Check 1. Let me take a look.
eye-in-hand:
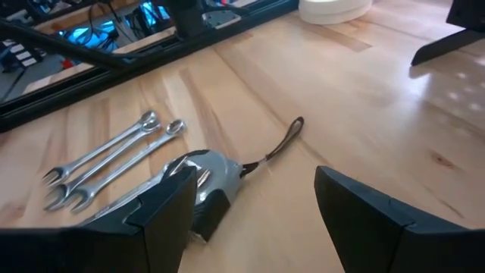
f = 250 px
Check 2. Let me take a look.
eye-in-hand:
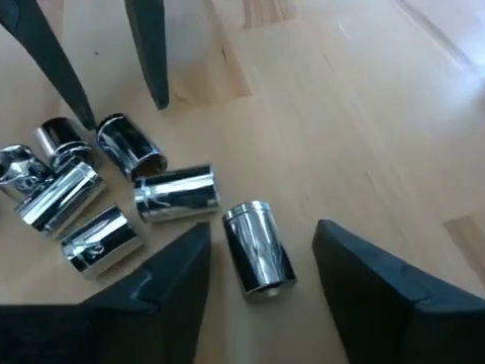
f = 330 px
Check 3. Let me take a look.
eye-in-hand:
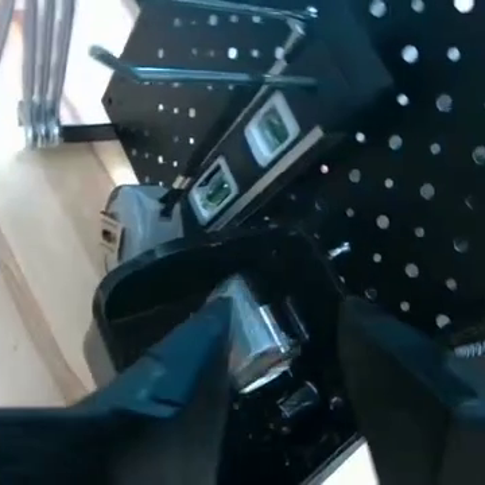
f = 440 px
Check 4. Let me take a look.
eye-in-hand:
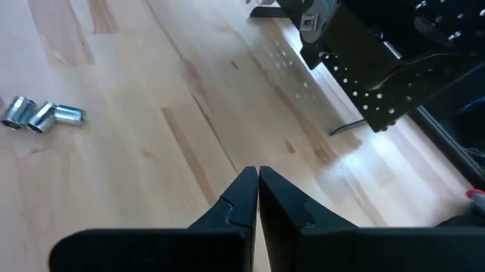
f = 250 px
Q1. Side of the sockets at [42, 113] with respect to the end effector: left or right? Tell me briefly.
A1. Left, no doubt.

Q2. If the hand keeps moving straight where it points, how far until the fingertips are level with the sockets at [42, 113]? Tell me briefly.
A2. 11.5 cm or so.

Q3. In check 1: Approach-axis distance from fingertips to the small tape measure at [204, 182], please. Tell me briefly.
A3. The small tape measure at [204, 182]: 6.6 cm.

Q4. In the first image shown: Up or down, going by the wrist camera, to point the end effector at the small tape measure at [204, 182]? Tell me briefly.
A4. Down, toward the small tape measure at [204, 182].

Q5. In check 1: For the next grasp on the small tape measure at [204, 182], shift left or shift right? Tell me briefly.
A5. Easy: left.

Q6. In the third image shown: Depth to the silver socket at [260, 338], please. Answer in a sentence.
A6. The silver socket at [260, 338] sits about 21.1 cm away.

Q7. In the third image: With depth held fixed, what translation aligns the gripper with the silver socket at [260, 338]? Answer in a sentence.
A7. Move the gripper 0.9 cm left and 6.3 cm down.

